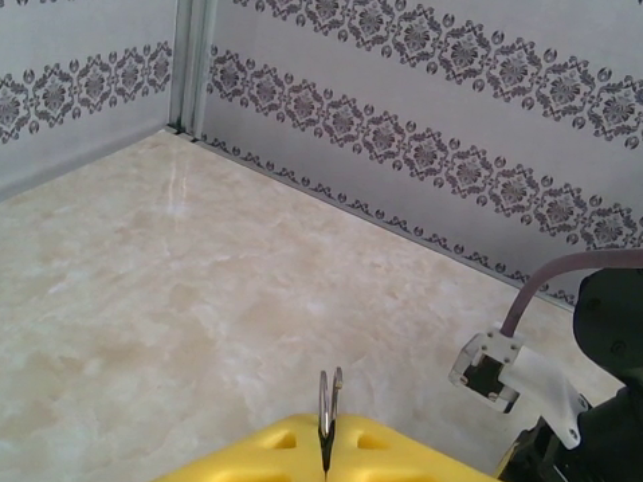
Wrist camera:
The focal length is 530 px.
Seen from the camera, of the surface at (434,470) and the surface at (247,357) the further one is the surface at (247,357).
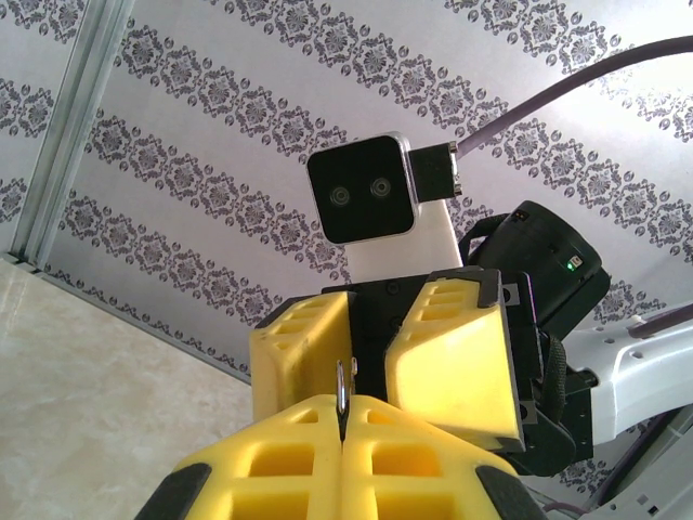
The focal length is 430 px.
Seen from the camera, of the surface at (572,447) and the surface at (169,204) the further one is the surface at (169,204).
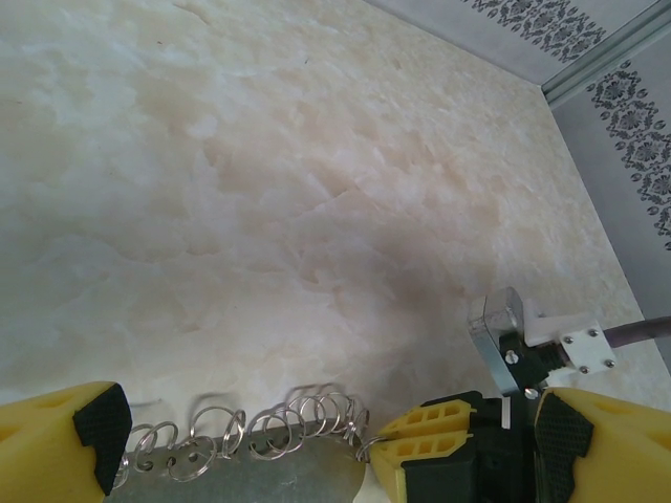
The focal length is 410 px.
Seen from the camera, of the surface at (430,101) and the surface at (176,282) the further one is the surface at (430,101).
